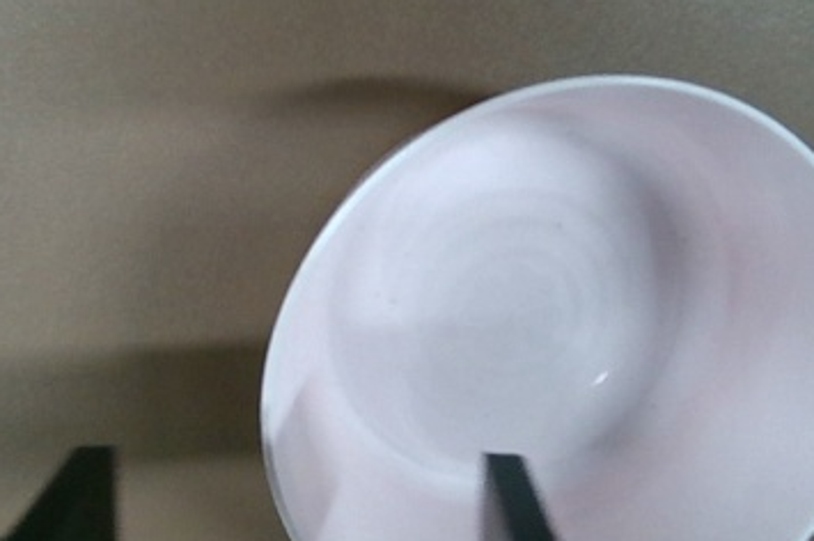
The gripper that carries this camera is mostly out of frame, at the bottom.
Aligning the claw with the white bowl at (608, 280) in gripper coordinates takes 6.6 centimetres right and 3.9 centimetres up.
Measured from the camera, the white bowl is 19.4 centimetres away.
